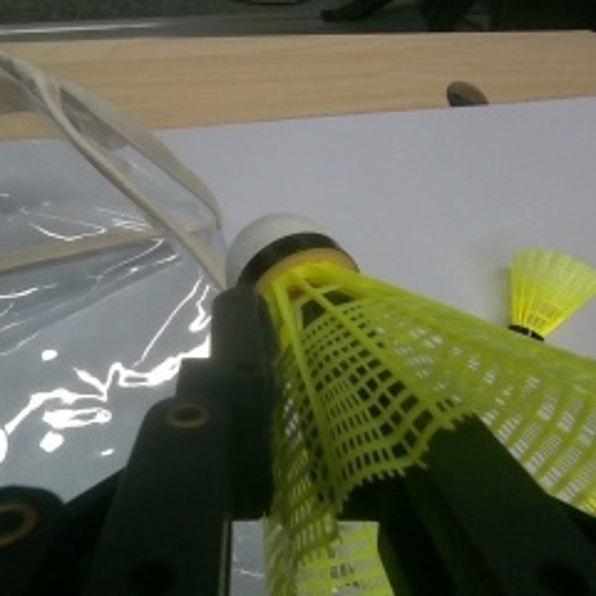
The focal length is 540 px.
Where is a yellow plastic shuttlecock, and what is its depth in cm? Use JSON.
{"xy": [555, 281], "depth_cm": 38.8}
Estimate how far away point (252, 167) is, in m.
0.401
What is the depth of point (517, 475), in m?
0.062
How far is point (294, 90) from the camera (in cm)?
46.9
